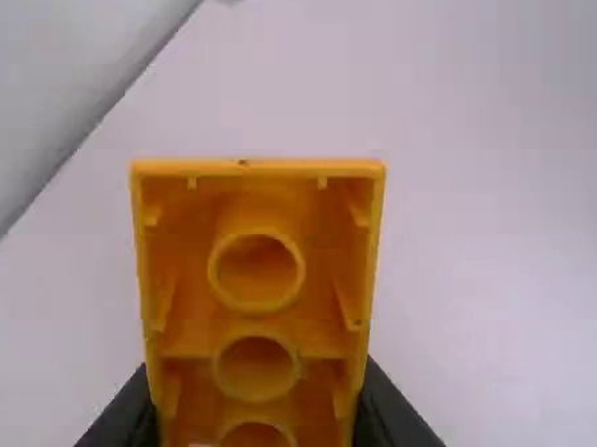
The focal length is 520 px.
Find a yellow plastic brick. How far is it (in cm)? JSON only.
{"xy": [258, 250], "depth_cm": 8.0}
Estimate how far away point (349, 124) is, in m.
0.380
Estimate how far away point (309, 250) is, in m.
0.080
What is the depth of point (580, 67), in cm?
34.8
